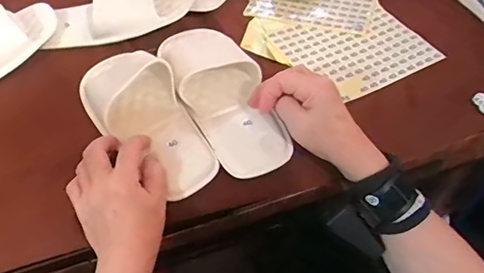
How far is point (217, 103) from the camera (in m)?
0.483
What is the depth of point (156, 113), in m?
0.462
